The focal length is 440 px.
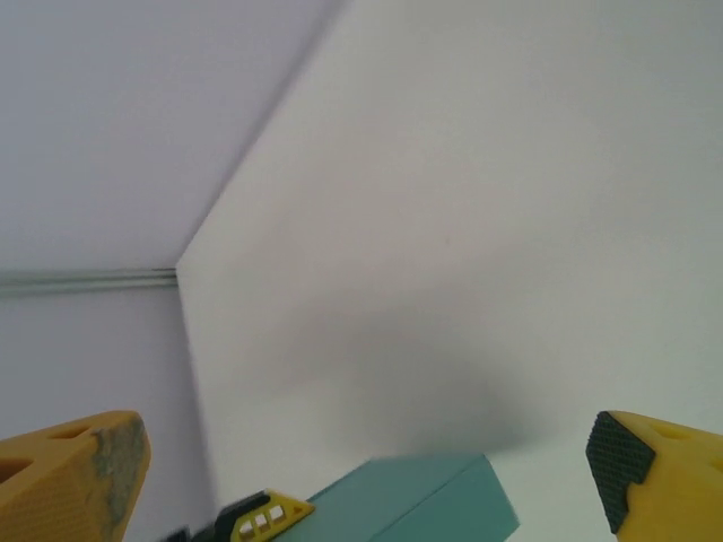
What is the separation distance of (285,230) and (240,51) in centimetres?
19.9

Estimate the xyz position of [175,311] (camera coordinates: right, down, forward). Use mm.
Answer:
(-368, 79, 858)

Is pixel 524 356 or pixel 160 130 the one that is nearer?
pixel 524 356

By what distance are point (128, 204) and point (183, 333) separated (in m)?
0.28

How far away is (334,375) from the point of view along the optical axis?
1.491ft

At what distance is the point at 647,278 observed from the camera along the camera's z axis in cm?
23.4

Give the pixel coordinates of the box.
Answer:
(429, 497)

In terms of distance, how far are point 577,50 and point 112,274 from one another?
825 mm

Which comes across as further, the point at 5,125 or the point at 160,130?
the point at 160,130

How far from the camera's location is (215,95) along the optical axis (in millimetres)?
513

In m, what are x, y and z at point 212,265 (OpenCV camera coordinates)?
(-0.239, -0.007, 0.697)

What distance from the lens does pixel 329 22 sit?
445mm

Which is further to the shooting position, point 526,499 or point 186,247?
point 186,247

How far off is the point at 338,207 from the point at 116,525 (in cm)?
37.4

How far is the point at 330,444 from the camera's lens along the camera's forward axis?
1.520 feet

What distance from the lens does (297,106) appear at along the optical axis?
49.4 cm

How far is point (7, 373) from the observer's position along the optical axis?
0.67 metres

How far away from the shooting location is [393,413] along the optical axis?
0.39 m
